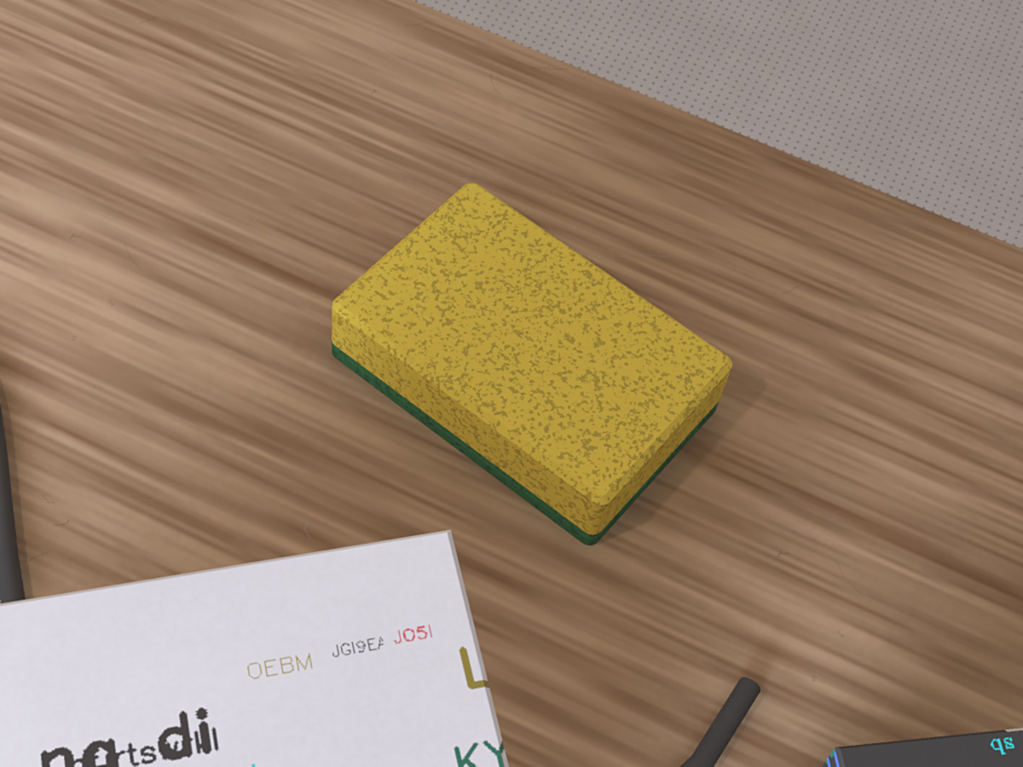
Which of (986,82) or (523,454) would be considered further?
(986,82)

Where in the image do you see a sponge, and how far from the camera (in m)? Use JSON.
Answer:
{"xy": [528, 360], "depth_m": 0.509}

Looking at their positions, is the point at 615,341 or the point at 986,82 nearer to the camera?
the point at 615,341

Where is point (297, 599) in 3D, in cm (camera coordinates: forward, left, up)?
(24.8, 3.2, -3.2)

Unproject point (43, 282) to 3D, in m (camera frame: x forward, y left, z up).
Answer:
(0.541, 0.152, 0.033)

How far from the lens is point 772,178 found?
0.597 m

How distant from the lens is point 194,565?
0.491 meters

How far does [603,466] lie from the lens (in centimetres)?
49.0

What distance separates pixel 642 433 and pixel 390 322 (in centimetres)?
8.4

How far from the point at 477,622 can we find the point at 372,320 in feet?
0.322

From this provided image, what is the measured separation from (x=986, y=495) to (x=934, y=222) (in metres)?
0.112

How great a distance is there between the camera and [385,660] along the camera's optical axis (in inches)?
9.62

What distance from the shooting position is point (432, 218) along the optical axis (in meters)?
0.535

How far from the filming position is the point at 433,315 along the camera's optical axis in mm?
514

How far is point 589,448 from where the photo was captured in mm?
493

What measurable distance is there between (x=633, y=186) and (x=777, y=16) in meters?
0.994

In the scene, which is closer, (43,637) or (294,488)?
(43,637)

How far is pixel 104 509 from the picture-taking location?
0.498 meters
